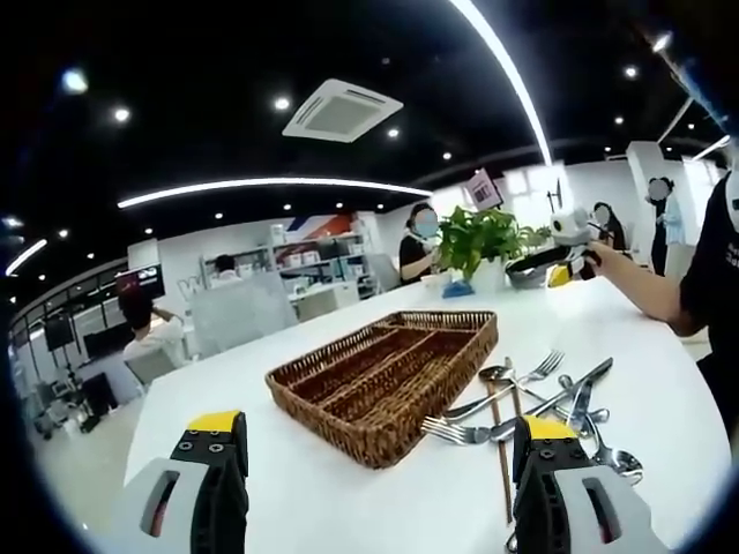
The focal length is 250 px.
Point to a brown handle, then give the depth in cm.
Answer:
(504, 456), 16.2 cm

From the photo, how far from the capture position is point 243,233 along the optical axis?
423.9 centimetres

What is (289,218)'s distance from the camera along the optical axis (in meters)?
4.821

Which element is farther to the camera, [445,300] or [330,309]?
[330,309]

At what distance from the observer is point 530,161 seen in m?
3.605

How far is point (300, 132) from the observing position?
195.0 cm

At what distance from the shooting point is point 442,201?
16.773 ft

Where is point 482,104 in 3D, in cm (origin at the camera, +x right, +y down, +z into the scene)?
(121.4, -240.9, 210.4)

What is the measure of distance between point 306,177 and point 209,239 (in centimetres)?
232.2

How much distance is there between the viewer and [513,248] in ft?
2.375

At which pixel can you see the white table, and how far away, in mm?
(325, 496), 154 mm

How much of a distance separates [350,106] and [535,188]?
3917mm

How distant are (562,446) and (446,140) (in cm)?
407.6

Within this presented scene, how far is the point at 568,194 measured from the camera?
10.981ft

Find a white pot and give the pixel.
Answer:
[490, 276]

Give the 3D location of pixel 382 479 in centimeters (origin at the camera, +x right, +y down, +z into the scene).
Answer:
(-0.1, 15.7, 17.2)

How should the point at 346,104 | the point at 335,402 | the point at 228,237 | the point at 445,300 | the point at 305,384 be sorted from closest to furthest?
the point at 335,402, the point at 305,384, the point at 445,300, the point at 346,104, the point at 228,237

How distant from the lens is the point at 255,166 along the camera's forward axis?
8.803 ft

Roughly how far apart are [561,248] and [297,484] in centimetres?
54.2

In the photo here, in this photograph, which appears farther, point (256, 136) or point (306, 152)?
point (306, 152)

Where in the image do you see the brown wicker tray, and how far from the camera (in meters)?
(386, 375), 0.311 meters
